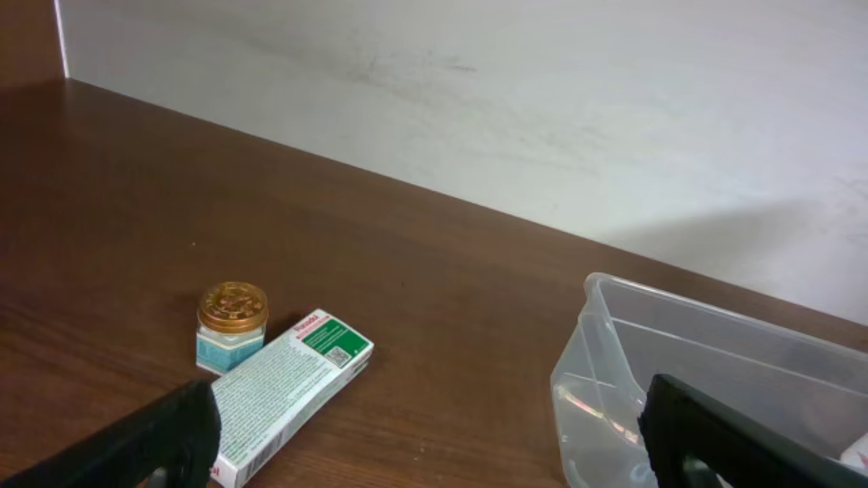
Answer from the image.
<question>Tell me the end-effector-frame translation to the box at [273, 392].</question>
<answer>The fingertips will meet the box at [273, 392] after a gripper-frame move of 91 millimetres left, 112 millimetres down and 115 millimetres forward.</answer>
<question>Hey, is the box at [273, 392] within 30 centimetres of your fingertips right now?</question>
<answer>Yes</answer>
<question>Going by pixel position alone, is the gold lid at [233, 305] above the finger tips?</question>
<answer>Yes.</answer>
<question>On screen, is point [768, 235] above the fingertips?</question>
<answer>Yes.</answer>
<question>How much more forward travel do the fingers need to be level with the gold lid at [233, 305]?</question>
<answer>I'd say 151 millimetres.</answer>
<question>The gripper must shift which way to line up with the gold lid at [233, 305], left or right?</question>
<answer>Left, no doubt.</answer>
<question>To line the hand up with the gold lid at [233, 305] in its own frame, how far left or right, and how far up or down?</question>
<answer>Move the gripper 122 millimetres left and 77 millimetres down.</answer>
